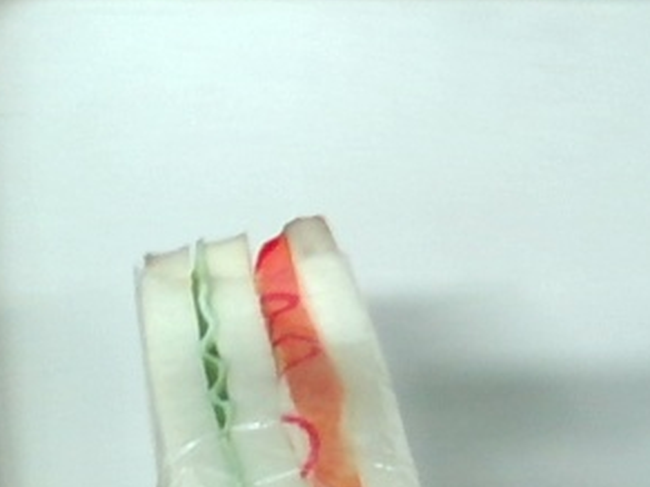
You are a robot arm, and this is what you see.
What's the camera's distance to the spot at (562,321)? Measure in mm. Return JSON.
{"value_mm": 336}
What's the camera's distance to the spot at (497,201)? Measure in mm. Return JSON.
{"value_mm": 337}
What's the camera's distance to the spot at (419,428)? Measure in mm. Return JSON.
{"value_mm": 344}
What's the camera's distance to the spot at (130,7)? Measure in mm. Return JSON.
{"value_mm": 347}
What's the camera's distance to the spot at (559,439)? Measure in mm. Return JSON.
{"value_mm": 338}
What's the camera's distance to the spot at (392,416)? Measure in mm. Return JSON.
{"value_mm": 176}
